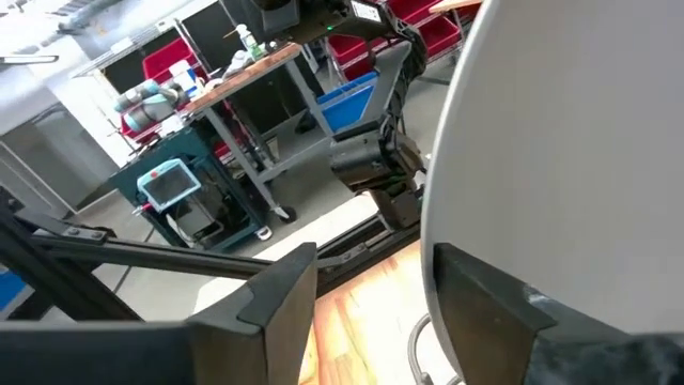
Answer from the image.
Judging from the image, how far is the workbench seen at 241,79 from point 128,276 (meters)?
Approximately 2.235 m.
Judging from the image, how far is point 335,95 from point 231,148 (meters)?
Approximately 0.803 m.
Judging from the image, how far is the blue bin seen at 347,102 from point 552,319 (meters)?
Approximately 2.283 m.
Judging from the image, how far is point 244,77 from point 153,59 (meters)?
Approximately 1.964 m.
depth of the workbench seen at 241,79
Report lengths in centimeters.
It's 196.1 cm away.
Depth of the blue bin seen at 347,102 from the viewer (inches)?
Looks like 88.9 in.
